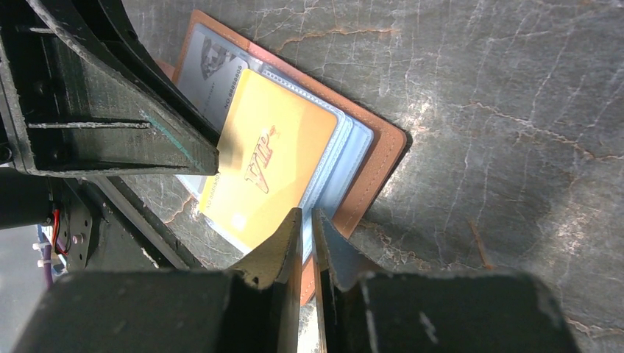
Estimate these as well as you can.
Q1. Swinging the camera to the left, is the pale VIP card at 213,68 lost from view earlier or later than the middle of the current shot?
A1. later

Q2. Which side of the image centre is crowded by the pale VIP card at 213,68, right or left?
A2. left

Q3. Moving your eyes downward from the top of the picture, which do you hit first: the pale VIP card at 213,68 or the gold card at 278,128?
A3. the pale VIP card

